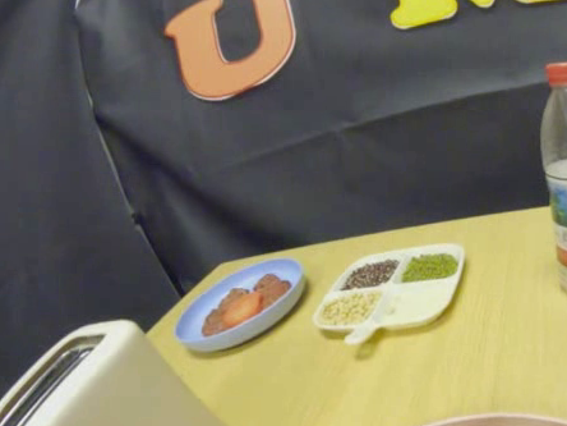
Input: whether point (x=304, y=366) is farther from the viewer than point (x=248, y=157)
Output: no
Input: Figure out whether point (x=362, y=379) or point (x=354, y=241) is nearer the camera.
Output: point (x=362, y=379)
Input: From where this photo was taken, how far away is point (x=227, y=58)? In cm, please.
Output: 81cm
Input: What's the depth of point (x=358, y=46) in this frame? In cm, please.
Output: 68cm
Input: Point (x=524, y=49) is how far from the camera? In cm, please.
Output: 54cm
Input: Report the point-to-point distance between point (x=358, y=46) and point (x=248, y=157). In cm, please.
Output: 32cm
